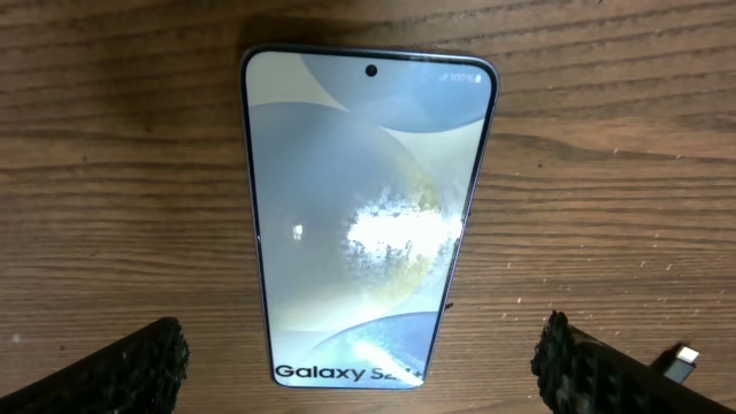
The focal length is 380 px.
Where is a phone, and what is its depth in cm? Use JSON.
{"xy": [368, 207], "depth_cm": 13.1}
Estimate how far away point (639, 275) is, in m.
0.16
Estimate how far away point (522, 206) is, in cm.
14.0
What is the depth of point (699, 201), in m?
0.14
